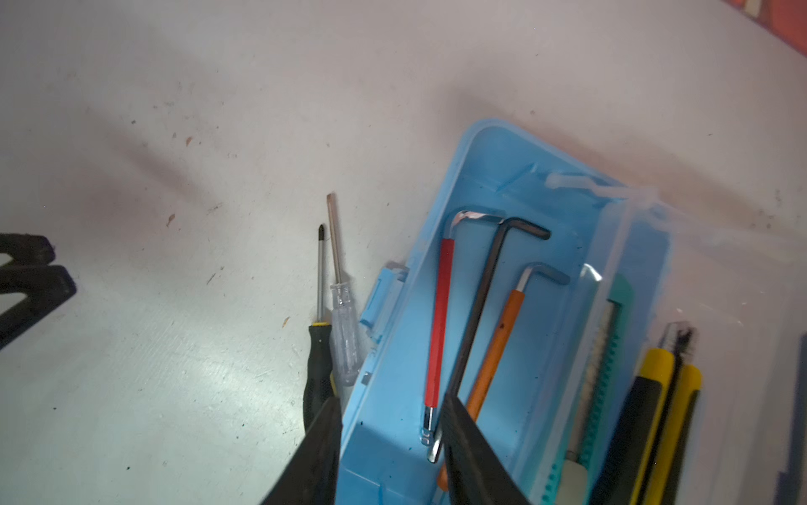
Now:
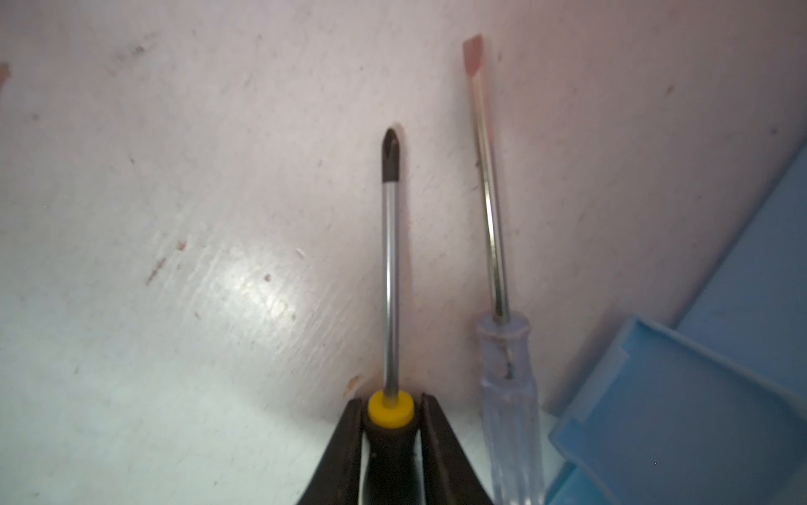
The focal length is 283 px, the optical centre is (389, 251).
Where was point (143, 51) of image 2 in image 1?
[217, 207]
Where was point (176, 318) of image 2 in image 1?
[216, 296]
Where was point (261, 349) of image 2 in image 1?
[248, 307]
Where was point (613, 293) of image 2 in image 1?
[385, 273]
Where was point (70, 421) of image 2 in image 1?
[165, 347]
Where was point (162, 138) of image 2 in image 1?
[220, 232]
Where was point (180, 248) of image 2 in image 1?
[221, 268]
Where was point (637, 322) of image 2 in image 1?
[387, 279]
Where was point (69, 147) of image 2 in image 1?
[188, 237]
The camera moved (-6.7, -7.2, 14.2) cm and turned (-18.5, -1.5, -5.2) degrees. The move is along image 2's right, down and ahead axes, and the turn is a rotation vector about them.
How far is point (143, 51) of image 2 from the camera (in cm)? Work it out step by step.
In image 1: (217, 207)
Lens distortion: small, but non-square pixels can throw off triangulation
Depth ≈ 7.1 cm
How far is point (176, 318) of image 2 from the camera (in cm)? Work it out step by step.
In image 1: (216, 296)
Lens distortion: small
Without the rotation = (216, 296) rotated by (18.5, 1.5, 5.2) degrees = (225, 188)
Disparity in y = 188 - 318 = -130 px
Pixels from centre = 188 - 251 = -63 px
Depth = (focal length · move down - pixels from centre · move ahead) / disparity = (283 · (-7.2) - (-63) · 14.2) / (-130) = (-2037.6 - (-894.6)) / (-130) = -1143 / (-130) = 8.8 cm
